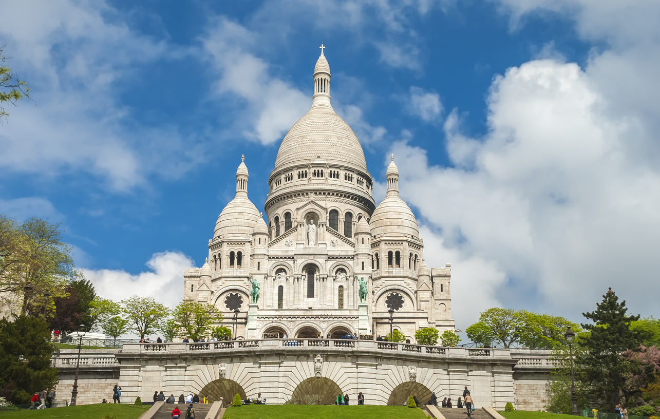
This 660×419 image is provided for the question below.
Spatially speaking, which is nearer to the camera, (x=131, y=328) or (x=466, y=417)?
(x=466, y=417)

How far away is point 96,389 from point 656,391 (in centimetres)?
2990

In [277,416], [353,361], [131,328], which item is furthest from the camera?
[131,328]

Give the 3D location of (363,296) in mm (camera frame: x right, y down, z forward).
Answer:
(3181, 8296, 71938)

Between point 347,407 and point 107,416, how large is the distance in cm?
1057

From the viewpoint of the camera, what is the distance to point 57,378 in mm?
40969

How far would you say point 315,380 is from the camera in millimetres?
38625

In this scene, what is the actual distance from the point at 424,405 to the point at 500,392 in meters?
4.70

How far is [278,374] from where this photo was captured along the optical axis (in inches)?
1506

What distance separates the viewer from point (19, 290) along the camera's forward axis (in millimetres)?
53844

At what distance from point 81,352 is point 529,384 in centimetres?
2664

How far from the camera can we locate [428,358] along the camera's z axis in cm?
3959

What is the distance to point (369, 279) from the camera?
262 feet

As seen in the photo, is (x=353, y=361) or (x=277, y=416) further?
(x=353, y=361)

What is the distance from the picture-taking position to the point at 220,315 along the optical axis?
74250 mm

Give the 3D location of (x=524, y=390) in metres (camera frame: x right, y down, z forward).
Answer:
(10.70, 9.98, 41.59)

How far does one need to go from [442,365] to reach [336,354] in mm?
5789

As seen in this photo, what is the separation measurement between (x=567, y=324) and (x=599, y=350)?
3572cm

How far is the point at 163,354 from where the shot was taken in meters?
39.8

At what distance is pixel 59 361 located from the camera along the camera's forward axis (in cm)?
4372

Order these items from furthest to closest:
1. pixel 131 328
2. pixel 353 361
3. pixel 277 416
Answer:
pixel 131 328 → pixel 353 361 → pixel 277 416

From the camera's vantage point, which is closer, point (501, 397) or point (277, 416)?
point (277, 416)

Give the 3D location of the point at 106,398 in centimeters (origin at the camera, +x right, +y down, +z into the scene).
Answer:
(-1248, 1057, 4216)
